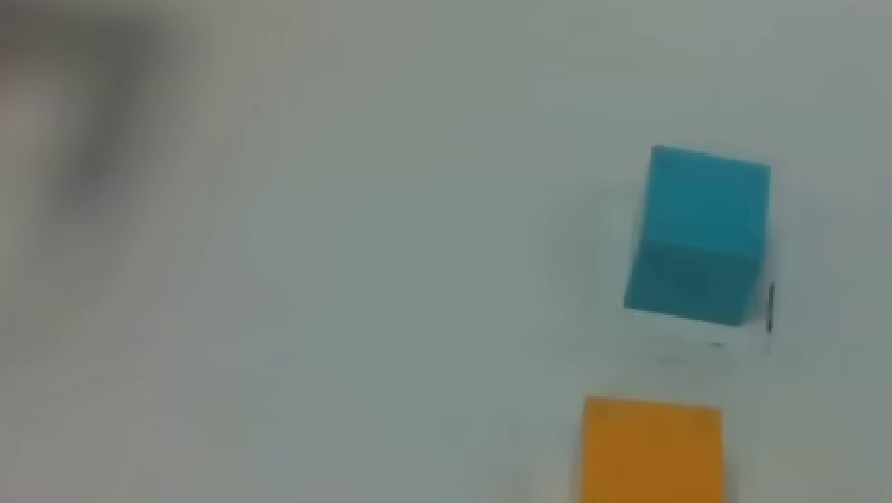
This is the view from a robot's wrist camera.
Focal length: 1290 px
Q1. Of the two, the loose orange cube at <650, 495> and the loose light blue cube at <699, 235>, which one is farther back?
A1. the loose light blue cube

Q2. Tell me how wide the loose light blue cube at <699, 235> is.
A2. about 4.1 centimetres

